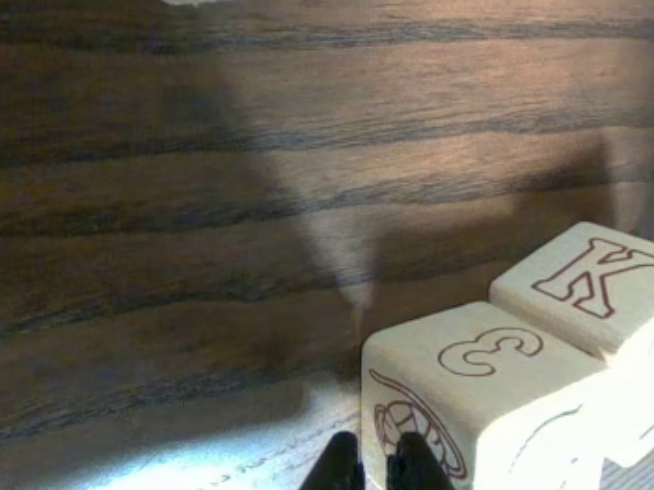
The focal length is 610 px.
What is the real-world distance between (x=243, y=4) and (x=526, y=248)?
72mm

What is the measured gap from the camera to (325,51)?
0.086m

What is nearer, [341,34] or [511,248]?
[341,34]

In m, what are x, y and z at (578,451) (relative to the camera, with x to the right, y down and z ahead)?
(0.041, 0.033, 0.094)

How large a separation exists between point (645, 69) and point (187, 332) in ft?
0.348

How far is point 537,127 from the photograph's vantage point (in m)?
0.112

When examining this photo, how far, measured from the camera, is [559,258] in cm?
11.6

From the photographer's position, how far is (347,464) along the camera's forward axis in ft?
0.271

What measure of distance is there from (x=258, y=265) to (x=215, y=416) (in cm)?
2.5

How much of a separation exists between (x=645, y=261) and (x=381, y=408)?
0.182 feet

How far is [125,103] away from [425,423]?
6.1 cm

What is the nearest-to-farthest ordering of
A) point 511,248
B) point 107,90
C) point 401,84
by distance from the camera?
point 107,90, point 401,84, point 511,248

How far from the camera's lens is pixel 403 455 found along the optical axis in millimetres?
81

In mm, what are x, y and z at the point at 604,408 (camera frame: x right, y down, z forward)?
(45, 27, 95)

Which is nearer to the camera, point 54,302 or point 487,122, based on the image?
point 54,302

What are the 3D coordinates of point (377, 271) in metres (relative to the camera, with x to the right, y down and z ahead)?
(0.009, 0.004, 0.102)

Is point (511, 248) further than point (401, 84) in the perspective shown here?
Yes

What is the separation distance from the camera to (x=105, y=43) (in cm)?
7.3

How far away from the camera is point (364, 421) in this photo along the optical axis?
0.355 feet

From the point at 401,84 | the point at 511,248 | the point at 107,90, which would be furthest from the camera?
the point at 511,248

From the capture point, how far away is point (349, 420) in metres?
0.109

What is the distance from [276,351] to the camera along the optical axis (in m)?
0.097
